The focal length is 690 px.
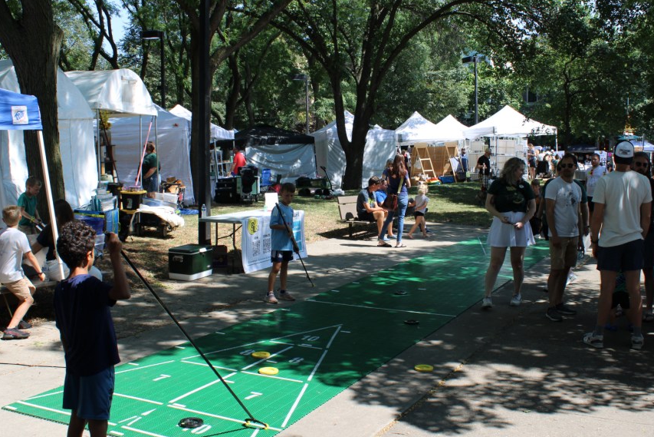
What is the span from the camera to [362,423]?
4913mm

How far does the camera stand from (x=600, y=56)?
2008cm

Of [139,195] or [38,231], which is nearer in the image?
[38,231]

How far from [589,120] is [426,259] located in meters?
12.9

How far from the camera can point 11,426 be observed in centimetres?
491

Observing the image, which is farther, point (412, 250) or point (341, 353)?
point (412, 250)

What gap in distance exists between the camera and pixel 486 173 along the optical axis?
26787 millimetres

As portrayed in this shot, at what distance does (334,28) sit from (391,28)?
2044 millimetres

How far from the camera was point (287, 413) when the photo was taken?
5107mm

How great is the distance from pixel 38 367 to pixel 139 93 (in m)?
11.3

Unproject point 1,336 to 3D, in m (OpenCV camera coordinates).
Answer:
(-3.34, 1.22, 7.19)

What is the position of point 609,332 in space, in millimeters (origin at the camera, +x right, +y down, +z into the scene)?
(2953, 1188, 7111)

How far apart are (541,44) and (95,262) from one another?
16.1 m

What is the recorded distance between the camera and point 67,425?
4.92m

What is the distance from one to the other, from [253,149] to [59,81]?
13.1 m

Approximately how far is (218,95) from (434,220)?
34437 mm

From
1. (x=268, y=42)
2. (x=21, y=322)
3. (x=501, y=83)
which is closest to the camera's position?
(x=21, y=322)

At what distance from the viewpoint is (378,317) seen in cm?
804

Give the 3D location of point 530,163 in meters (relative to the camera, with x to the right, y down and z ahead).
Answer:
(11.14, -3.03, 37.42)

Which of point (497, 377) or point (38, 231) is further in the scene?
point (38, 231)

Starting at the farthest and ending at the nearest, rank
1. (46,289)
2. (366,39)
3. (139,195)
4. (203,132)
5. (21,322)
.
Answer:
1. (366,39)
2. (139,195)
3. (203,132)
4. (46,289)
5. (21,322)

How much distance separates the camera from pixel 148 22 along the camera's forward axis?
30.5 m

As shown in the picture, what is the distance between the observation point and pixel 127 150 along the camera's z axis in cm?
2358
